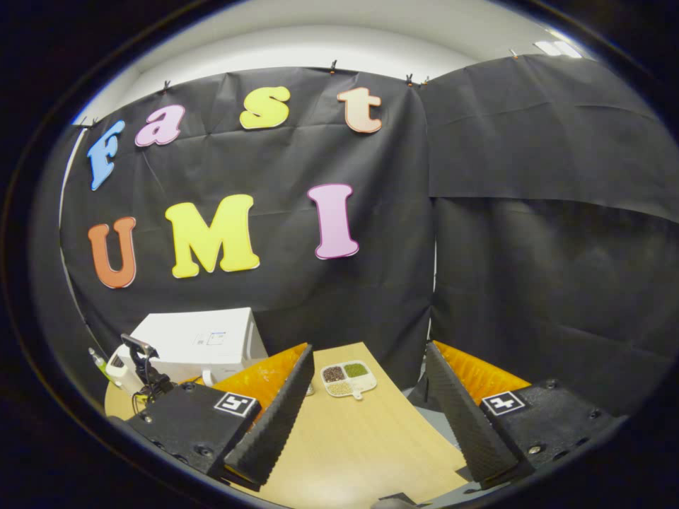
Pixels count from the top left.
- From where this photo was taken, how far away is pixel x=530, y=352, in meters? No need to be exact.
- Around 0.48 meters
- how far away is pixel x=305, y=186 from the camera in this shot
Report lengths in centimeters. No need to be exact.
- Around 78 centimeters
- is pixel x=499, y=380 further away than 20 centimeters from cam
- Nope
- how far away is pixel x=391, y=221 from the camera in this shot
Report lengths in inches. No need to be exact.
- Around 35 inches
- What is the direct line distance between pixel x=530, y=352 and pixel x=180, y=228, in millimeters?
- Around 1304 millimeters
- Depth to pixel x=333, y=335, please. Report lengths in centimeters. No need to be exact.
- Around 89 centimeters
